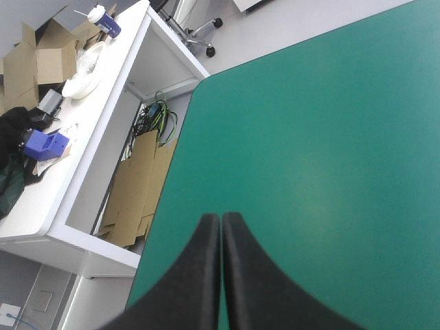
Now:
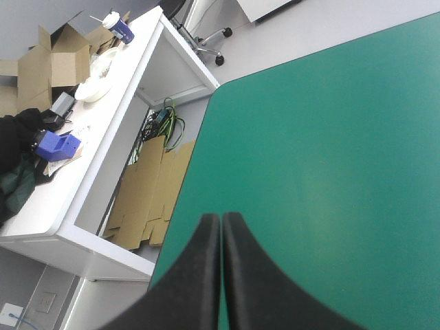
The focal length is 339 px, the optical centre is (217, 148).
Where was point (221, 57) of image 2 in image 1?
[212, 48]
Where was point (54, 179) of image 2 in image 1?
[43, 178]
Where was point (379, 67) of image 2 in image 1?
[361, 55]
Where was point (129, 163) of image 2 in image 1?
[122, 159]
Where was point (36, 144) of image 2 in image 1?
[23, 144]
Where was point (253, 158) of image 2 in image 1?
[234, 155]
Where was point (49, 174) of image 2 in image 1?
[38, 174]
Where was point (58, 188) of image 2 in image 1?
[47, 187]
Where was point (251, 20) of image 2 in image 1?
[241, 10]
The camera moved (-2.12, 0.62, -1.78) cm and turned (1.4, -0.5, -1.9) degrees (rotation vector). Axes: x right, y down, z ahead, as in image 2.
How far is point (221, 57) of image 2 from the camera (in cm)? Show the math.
Same point in image 1: (212, 48)
Lens distortion: small
With the camera's turn undone = (212, 48) rotated by (-1.4, 0.5, 1.9) degrees = (218, 57)
Parallax in x = 218 - 221 = -3 px, too small to triangulate
Depth by eye ≈ 236.7 cm
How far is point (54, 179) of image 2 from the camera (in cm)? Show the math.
Same point in image 1: (43, 178)
Lens distortion: small
With the camera's turn undone = (43, 178) rotated by (-1.4, 0.5, 1.9) degrees = (45, 180)
Parallax in x = 45 - 54 = -9 px, too small to triangulate
Depth by eye ≈ 127.5 cm
